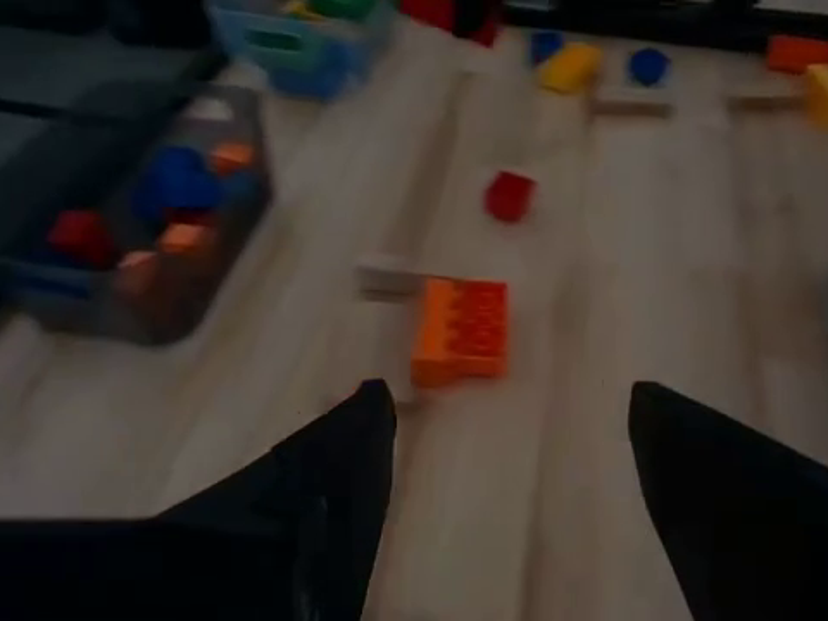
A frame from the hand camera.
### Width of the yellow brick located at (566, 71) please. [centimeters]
Roughly 4.4cm.

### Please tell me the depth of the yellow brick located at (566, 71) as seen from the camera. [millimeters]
Roughly 565mm.

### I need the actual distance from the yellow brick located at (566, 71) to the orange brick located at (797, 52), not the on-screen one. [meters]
Roughly 0.258m.

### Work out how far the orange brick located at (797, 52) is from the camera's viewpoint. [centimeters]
Roughly 59.3cm.

